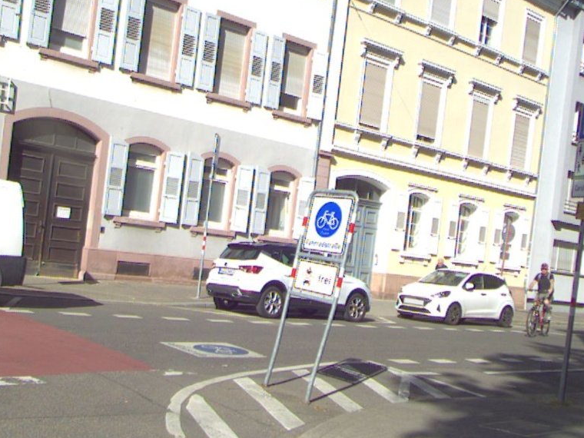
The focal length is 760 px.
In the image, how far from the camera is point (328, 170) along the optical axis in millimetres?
23308

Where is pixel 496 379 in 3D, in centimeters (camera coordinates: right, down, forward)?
(302, 231, 1151)

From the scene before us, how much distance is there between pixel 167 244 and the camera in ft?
64.6

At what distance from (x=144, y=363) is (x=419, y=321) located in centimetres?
1302

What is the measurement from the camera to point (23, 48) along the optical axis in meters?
16.9

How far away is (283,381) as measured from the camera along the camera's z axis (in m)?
8.73

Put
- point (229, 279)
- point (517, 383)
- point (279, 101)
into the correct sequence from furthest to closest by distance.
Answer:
point (279, 101) > point (229, 279) > point (517, 383)

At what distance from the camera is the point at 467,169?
28050 mm

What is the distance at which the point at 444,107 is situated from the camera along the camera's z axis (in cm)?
2690

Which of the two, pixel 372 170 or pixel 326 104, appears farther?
pixel 372 170

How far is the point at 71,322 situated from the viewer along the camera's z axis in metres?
11.2

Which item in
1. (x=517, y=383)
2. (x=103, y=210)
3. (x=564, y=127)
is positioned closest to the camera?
(x=517, y=383)

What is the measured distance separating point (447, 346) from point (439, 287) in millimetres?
5855

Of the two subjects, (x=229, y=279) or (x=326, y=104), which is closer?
(x=229, y=279)

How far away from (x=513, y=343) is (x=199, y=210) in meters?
8.55

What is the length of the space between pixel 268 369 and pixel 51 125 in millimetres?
13778

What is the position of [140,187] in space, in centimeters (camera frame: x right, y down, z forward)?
(-394, -79, 1938)

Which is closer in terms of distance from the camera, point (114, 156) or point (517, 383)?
point (517, 383)

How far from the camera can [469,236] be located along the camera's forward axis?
28.8 m

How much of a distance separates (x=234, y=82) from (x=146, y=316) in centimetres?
946

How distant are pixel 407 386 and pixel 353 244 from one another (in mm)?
2869

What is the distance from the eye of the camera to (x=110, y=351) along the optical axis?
8.99m

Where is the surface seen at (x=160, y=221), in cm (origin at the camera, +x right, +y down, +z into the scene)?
(-345, 7, 1950)
